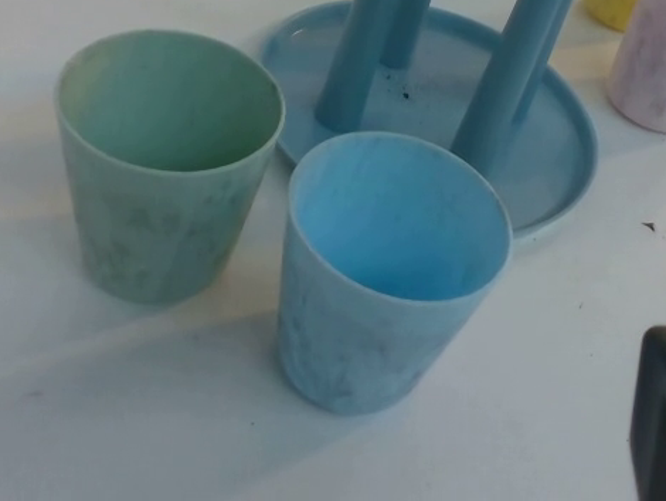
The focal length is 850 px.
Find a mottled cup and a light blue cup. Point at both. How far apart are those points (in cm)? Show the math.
Mottled cup: pixel (170, 117), depth ≈ 35.4 cm
Light blue cup: pixel (400, 234), depth ≈ 33.7 cm
Difference in the image plane ≈ 10.6 cm
Depth difference = 35.4 − 33.7 = 1.7 cm
Straight-line distance = √(difference in the image plane² + depth difference²) = √(10.6² + 1.7²) = 10.7 cm
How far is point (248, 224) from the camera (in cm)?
39.1
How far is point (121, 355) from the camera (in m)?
0.330
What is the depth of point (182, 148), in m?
0.363
